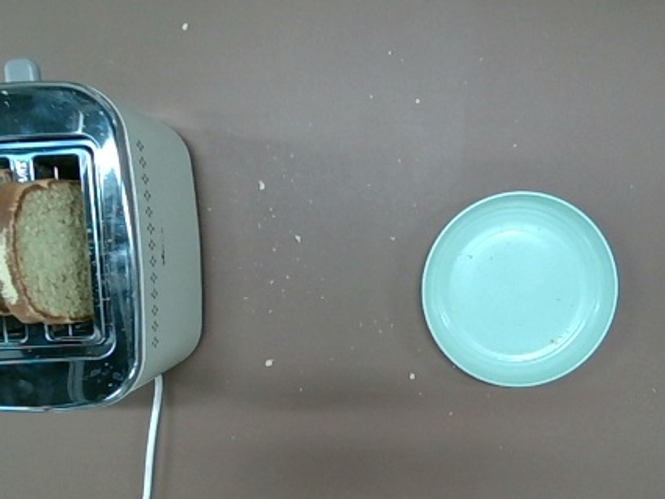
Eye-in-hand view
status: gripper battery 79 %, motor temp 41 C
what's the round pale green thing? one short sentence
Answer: It's a small plate.
Give me the range from the camera to the slices at (25, 247). I need it in centimetres. Roughly is fine. Leave out the unit.
Answer: 44
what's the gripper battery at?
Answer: 79 %
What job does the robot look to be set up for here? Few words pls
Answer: moving bread from toaster to plate
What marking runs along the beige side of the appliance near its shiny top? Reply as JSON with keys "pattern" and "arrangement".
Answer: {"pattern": "small dark diamond-like clusters of dots", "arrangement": "a row along the edge"}
